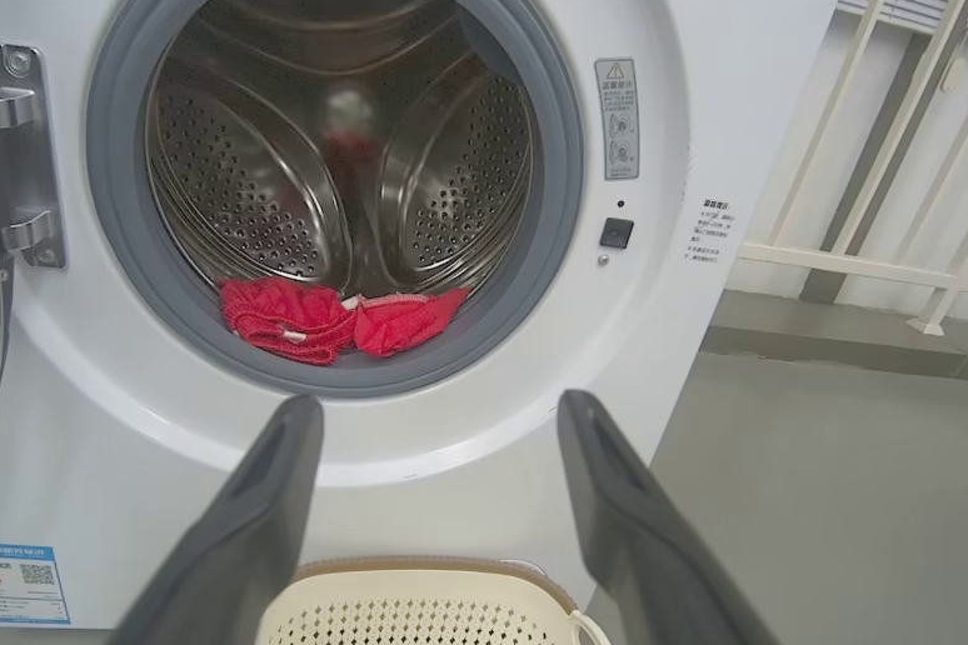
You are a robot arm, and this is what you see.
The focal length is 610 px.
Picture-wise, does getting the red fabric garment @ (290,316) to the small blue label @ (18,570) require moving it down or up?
Down.
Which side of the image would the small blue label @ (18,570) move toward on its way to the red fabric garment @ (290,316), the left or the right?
Right.
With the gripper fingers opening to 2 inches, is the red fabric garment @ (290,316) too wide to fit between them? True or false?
True.
